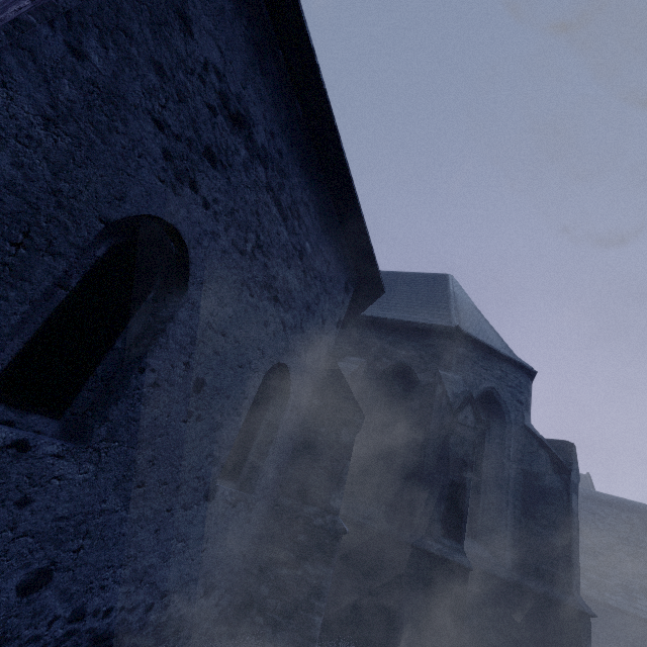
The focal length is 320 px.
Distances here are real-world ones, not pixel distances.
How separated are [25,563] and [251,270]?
3437 millimetres

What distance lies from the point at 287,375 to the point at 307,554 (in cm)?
287

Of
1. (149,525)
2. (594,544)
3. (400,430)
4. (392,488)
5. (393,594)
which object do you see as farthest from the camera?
(594,544)

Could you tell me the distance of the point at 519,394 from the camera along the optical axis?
8.90 meters

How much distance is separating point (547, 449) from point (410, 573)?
467 cm

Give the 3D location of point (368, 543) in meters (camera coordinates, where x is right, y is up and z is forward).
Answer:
(0.90, -4.42, 6.50)

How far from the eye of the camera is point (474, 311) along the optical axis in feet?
37.5

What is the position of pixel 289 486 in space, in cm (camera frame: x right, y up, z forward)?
(-60, -287, 569)

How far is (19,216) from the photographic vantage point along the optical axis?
219cm

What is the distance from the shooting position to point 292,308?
5.46 metres

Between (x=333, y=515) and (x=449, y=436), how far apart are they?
2.77 metres

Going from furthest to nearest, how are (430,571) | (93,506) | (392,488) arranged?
(392,488)
(430,571)
(93,506)

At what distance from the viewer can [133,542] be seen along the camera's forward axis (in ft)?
10.6

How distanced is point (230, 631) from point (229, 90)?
23.9 feet

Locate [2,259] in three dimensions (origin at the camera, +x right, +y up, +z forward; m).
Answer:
(-2.12, 0.42, 2.13)

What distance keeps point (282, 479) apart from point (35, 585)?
365 centimetres

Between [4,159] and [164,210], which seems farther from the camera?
[164,210]

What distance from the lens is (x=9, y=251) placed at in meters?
2.16

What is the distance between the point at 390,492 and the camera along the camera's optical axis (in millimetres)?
7613

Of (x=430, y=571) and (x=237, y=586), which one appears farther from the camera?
(x=430, y=571)

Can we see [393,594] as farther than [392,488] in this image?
No

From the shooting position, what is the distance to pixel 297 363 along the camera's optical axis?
5816 mm

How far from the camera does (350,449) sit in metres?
5.97
